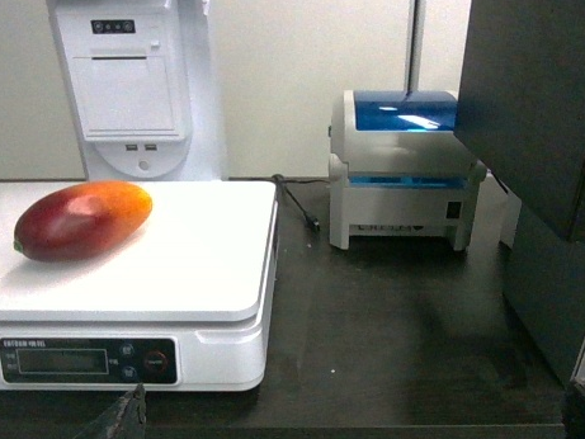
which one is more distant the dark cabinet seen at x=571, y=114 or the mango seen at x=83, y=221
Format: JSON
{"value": "mango"}
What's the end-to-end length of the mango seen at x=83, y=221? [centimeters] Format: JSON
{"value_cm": 10.9}
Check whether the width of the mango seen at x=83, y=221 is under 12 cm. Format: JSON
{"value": true}
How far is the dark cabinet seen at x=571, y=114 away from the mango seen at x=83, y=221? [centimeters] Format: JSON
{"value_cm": 34.6}
